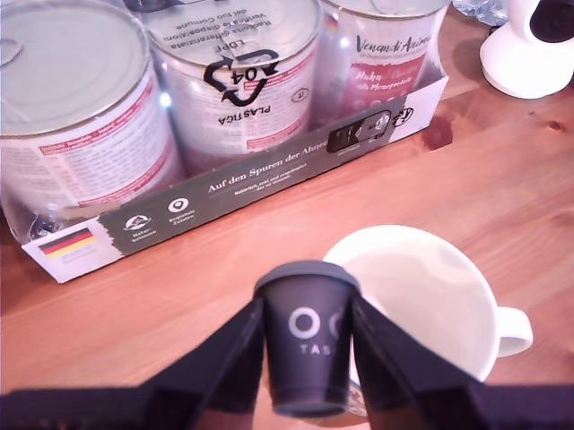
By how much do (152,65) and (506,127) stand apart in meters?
0.30

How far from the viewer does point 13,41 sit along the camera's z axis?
0.652 feet

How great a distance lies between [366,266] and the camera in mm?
217

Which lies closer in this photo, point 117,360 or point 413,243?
point 413,243

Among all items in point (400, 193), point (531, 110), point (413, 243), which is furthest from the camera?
point (531, 110)

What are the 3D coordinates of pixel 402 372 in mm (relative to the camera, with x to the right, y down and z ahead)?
(24, 32, 84)

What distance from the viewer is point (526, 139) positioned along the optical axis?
35.0cm

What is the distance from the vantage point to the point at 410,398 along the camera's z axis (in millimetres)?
77

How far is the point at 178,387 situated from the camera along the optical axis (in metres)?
0.08

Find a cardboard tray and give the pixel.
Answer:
(269, 176)

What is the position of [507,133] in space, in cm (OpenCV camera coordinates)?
(19.0, -7.1, 35.3)

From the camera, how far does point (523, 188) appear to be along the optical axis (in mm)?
321

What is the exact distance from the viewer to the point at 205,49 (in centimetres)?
20.7

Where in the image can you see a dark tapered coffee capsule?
(308, 336)

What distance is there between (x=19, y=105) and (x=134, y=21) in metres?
0.07

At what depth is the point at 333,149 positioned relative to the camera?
0.30m

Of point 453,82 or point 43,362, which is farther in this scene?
point 453,82

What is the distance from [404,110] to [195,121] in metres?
0.16

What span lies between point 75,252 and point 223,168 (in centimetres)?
9.8
